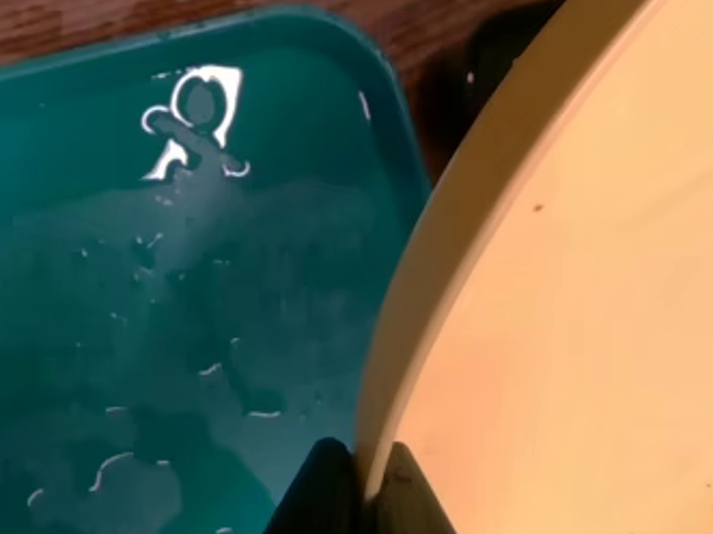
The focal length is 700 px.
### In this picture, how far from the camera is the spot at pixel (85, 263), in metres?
About 0.278 m.

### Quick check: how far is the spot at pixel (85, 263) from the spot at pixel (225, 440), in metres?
About 0.093 m.

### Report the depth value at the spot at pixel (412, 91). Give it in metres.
About 0.316 m.

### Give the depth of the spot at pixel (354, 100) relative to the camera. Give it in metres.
About 0.305 m.

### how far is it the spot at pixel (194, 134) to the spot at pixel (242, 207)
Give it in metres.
About 0.036 m.

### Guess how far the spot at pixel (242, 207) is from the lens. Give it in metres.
About 0.294 m.

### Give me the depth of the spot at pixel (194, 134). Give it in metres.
About 0.286 m.

